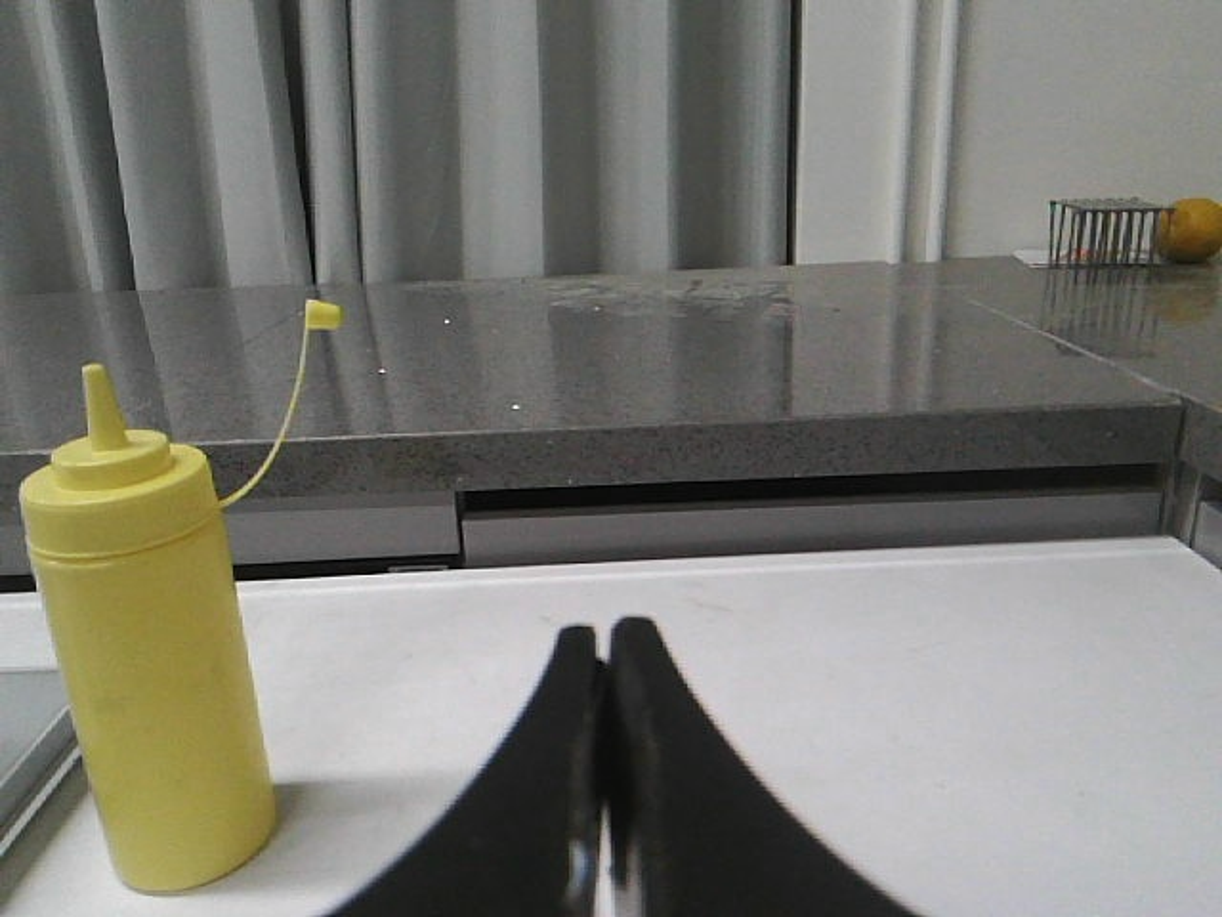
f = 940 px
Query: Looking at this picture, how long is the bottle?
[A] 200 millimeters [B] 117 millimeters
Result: [A]
